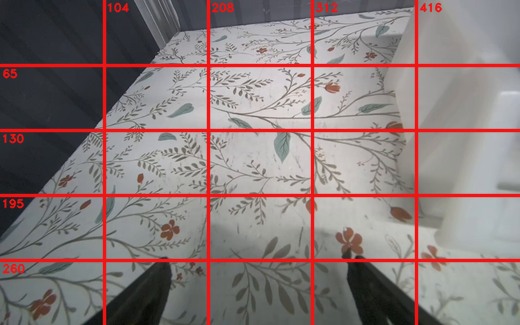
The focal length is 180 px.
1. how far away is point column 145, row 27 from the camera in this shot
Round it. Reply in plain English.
The camera depth at point column 145, row 27 is 35 cm.
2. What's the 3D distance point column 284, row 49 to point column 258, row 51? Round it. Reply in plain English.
Point column 284, row 49 and point column 258, row 51 are 4 cm apart.
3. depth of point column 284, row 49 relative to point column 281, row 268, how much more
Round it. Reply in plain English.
The additional distance from the camera to point column 284, row 49, beyond point column 281, row 268, is 15 cm.
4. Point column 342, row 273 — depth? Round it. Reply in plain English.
The distance between the camera and point column 342, row 273 comes out to 11 cm.
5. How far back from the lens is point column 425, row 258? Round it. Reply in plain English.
Point column 425, row 258 lies at roughly 11 cm from the camera.
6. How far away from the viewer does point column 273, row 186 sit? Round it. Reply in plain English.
The camera sees point column 273, row 186 at a depth of 15 cm.
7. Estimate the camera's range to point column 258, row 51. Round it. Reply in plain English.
Point column 258, row 51 appears at a camera distance of 27 cm.
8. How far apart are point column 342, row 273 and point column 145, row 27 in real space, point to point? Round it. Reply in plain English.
The estimated distance from point column 145, row 27 to point column 342, row 273 is 47 cm.
